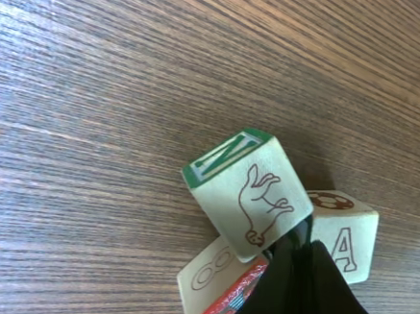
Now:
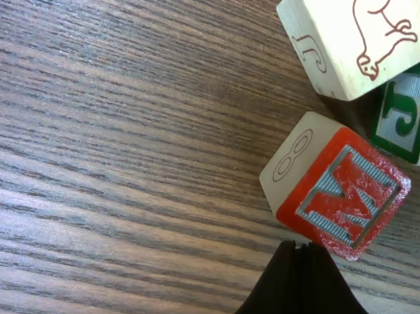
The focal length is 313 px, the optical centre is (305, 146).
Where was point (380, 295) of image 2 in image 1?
out of view
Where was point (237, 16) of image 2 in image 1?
[147, 180]
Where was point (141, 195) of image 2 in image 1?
out of view
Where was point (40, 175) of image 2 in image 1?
out of view
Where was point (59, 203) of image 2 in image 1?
out of view
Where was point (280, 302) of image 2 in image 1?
on the gripper
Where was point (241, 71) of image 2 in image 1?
[153, 223]
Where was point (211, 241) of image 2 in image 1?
out of view
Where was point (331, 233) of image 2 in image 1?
out of view
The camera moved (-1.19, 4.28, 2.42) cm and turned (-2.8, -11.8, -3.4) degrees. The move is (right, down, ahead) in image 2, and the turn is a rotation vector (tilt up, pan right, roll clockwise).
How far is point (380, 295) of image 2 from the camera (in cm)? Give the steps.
Same point in image 1: out of view, so can't triangulate
Depth ~ 13.5 cm
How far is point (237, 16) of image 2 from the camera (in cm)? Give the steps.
Same point in image 1: (147, 180)
Lens distortion: small
With the camera's turn undone = (147, 180) rotated by (2.8, 11.8, 3.4) degrees = (220, 156)
Parallax in y = 156 - 16 = 140 px
Pixels from centre = 156 - 146 = 10 px
Depth = (focal length * move down - pixels from centre * move ahead) / parallax = (313 * 4.28 - 10 * 2.42) / 140 = (1339.64 - 24.2) / 140 = 1315.44 / 140 = 9.4 cm
